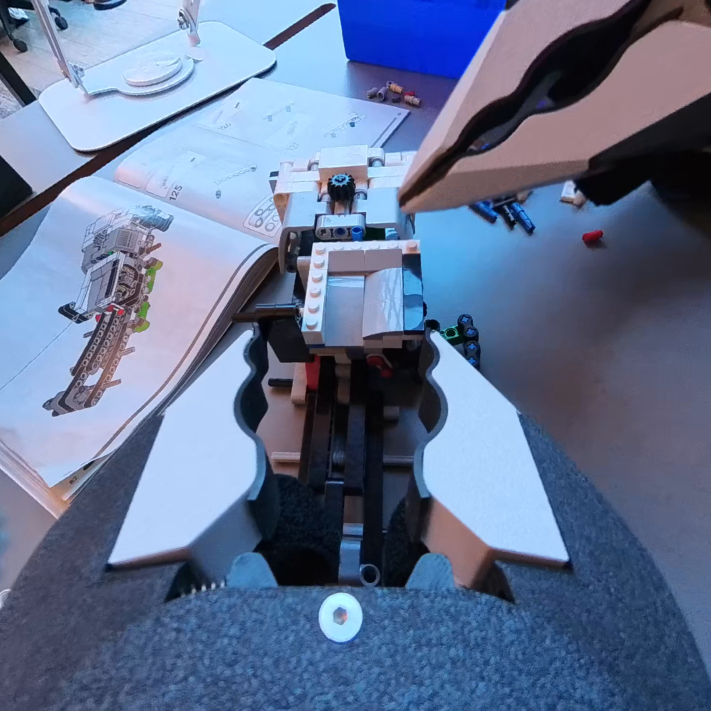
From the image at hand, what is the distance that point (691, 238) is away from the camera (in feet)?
0.74

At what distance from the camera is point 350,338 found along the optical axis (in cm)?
13.9

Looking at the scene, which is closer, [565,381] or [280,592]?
[280,592]

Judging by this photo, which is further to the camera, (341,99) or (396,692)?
(341,99)

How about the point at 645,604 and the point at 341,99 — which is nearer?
the point at 645,604

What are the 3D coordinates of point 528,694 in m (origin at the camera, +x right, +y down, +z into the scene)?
(0.021, 0.041, 0.041)

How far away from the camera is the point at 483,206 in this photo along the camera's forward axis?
247 mm

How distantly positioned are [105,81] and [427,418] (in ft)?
1.64

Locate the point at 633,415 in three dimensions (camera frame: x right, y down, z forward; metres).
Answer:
(0.135, 0.030, 0.174)

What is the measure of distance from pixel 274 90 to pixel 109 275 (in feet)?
0.82

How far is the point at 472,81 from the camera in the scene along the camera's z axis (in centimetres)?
12.9

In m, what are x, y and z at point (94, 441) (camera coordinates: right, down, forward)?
(-0.138, 0.046, 0.181)

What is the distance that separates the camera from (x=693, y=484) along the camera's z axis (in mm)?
157

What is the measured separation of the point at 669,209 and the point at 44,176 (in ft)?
1.61

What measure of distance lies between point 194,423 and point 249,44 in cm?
48.7

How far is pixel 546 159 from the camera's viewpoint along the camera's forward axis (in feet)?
0.41

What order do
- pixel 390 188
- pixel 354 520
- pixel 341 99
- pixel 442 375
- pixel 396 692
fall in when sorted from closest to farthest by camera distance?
pixel 396 692, pixel 442 375, pixel 354 520, pixel 390 188, pixel 341 99

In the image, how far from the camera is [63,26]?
8.128 feet

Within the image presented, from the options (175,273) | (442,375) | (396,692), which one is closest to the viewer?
(396,692)

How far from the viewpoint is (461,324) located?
0.19 metres

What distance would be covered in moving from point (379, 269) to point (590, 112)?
8.4 cm

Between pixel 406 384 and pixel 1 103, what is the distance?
3.13m

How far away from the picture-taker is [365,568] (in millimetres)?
118
